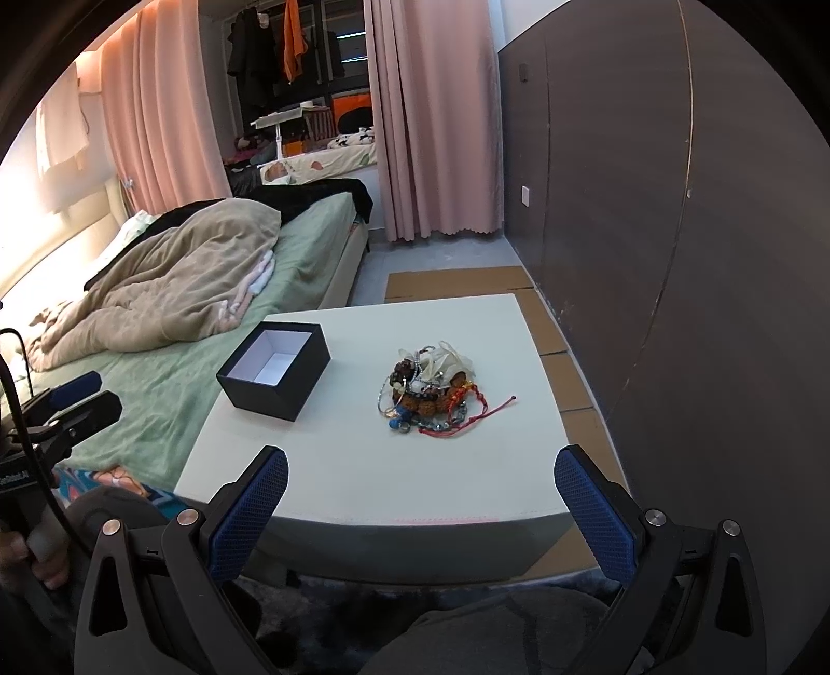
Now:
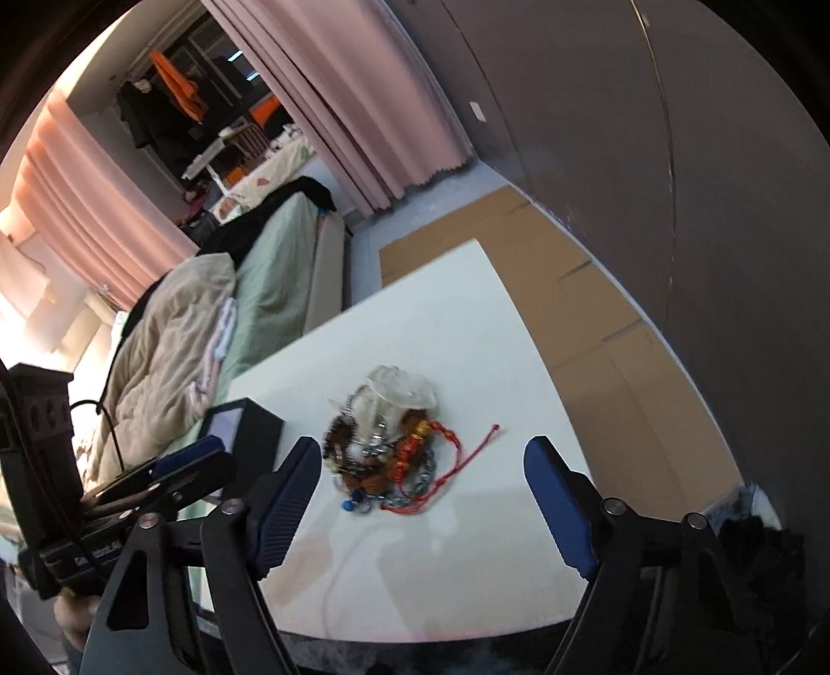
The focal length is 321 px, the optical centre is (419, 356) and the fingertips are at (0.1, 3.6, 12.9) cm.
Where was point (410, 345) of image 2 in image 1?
[453, 340]
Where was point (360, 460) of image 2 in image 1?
[419, 391]
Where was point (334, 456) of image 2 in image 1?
[401, 383]
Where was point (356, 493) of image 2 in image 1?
[406, 414]
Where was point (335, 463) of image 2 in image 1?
[402, 388]
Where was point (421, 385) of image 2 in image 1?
[469, 362]
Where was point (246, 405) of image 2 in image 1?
[316, 331]
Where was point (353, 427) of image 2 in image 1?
[416, 370]
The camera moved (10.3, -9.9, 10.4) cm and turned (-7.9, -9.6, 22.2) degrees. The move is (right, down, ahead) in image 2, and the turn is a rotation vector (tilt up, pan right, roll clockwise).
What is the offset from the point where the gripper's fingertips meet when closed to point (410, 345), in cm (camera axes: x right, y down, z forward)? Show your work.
In image 1: (453, 340)
Lens distortion: small
With the camera's turn undone = (453, 340) rotated by (7.9, 9.6, -22.2) degrees = (491, 272)
Parallax in x = 491 − 410 = 81 px
Pixels from centre = 491 − 419 = 72 px
Depth = (focal length × move right − pixels from centre × move ahead) ÷ parallax = (321 × 10.3 − 72 × 10.4) ÷ 81 = (3306.3 − 748.8) ÷ 81 = 2557.5 ÷ 81 = 31.6 cm
Right of the camera = (x − centre x) × depth ÷ focal length = (410 − 419) × 31.6 ÷ 321 = -0.9 cm
Down from the camera = (y − centre y) × depth ÷ focal length = (345 − 356) × 31.6 ÷ 321 = -1.1 cm
From the fingertips = (right, down, depth) − fingertips = (-0.9, -1.1, 31.6) − (0.1, 3.6, 12.9) = (-1.0, -4.7, 18.7) cm
Would closing now pinch that exact spot? no
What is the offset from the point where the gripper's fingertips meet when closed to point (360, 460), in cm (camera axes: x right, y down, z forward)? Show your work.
In image 1: (419, 391)
Lens distortion: small
With the camera's turn undone = (419, 391) rotated by (7.9, 9.6, -22.2) degrees = (477, 335)
Parallax in y = 335 − 460 = -125 px
Pixels from centre = 335 − 356 = -21 px
Depth = (focal length × move down − pixels from centre × move ahead) ÷ parallax = (321 × (-9.9) − (-21) × 10.4) ÷ (-125) = (-3177.9 − (-218.4)) ÷ (-125) = -2959.5 ÷ (-125) = 23.7 cm
Right of the camera ≈ -4.6 cm
Down from the camera ≈ 8.0 cm
From the fingertips = (right, down, depth) − fingertips = (-4.6, 8.0, 23.7) − (0.1, 3.6, 12.9) = (-4.7, 4.4, 10.8) cm
Would closing now pinch that exact spot? no
